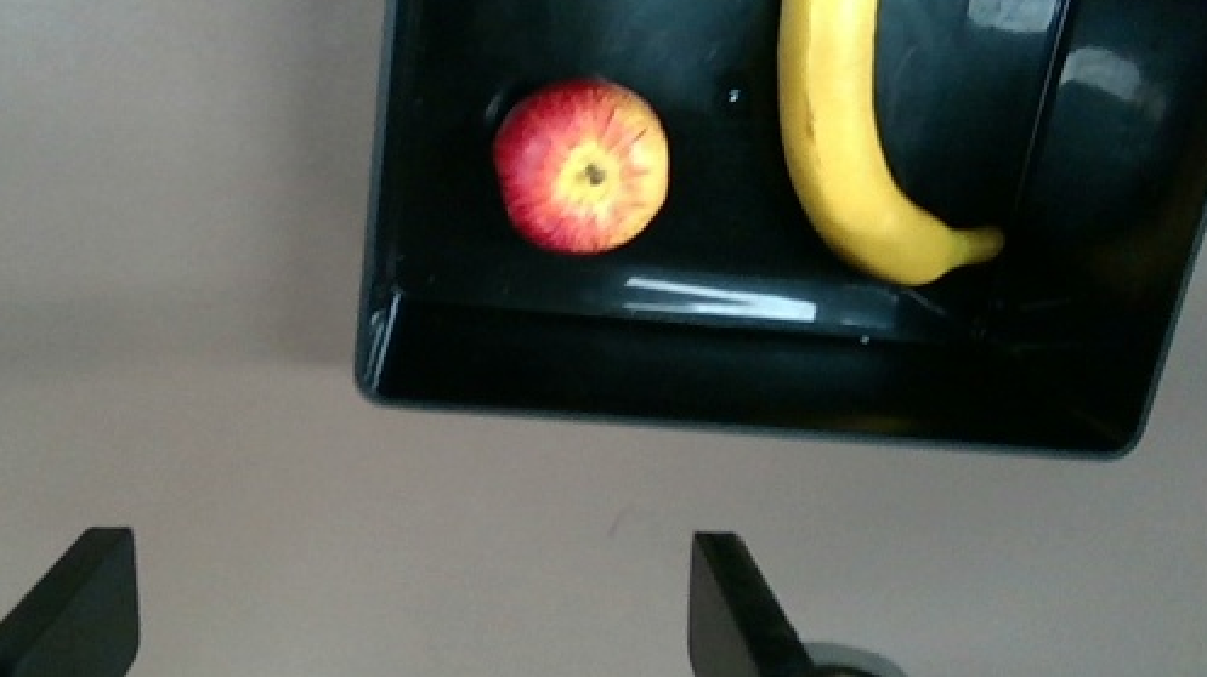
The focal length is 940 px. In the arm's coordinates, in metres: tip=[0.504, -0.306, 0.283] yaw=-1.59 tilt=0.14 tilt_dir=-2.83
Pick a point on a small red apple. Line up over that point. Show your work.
Small red apple: pixel (579, 154)
Spot straight below the gripper: (421, 222)
Offset right in the image: about 0.064 m
Offset up in the image: about 0.042 m
Image right, in the arm's axes = (cos(yaw), sin(yaw)) = (cos(-1.59), sin(-1.59)) = (-0.019, -1.000)
Image up, in the arm's axes = (-sin(yaw), cos(yaw)) = (1.000, -0.019)
Move = offset right * image right + offset up * image up = 0.064 * (-0.019, -1.000) + 0.042 * (1.000, -0.019) = (0.041, -0.065) m
New position = tip + move = (0.504, -0.306) + (0.041, -0.065) = (0.545, -0.371) m
Length of the move = sqrt(0.041^2 + (-0.065)^2) = 0.077 m
Lined up already (within 0.02 m)? 0.077 >= 0.02, so no
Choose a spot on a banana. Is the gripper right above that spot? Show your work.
Banana: pixel (856, 202)
Spot straight below the gripper: (421, 222)
Offset right in the image: about 0.191 m
Offset up in the image: about 0.014 m
Image right, in the arm's axes = (cos(yaw), sin(yaw)) = (cos(-1.59), sin(-1.59)) = (-0.019, -1.000)
Image up, in the arm's axes = (-sin(yaw), cos(yaw)) = (1.000, -0.019)
Move = offset right * image right + offset up * image up = 0.191 * (-0.019, -1.000) + 0.014 * (1.000, -0.019) = (0.010, -0.191) m
New position = tip + move = (0.504, -0.306) + (0.010, -0.191) = (0.514, -0.497) m
Length of the move = sqrt(0.010^2 + (-0.191)^2) = 0.191 m
Lined up (within 0.02 m)? 0.191 >= 0.02, so no
